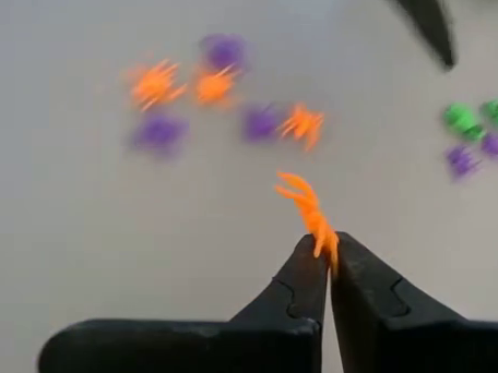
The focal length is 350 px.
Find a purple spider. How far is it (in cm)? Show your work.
Pixel: (462, 163)
Edges: (456, 146), (467, 174)
Apparent span = √((467 − 456)² + (174 − 146)²) = 30 px
Actual span ≈ 2.3 cm
Depth = focal length × actual span ÷ apparent span = 350 × 2.3 ÷ 30 = 26.8 cm
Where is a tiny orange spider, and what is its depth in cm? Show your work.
Pixel: (153, 92)
Edges: (132, 92), (174, 77)
Apparent span = √((174 − 132)² + (92 − 77)²) = 45 px
Actual span ≈ 2.7 cm
Depth = focal length × actual span ÷ apparent span = 350 × 2.7 ÷ 45 = 21.0 cm
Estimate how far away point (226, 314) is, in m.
0.195
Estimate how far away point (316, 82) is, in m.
0.255
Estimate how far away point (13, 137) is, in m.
0.183
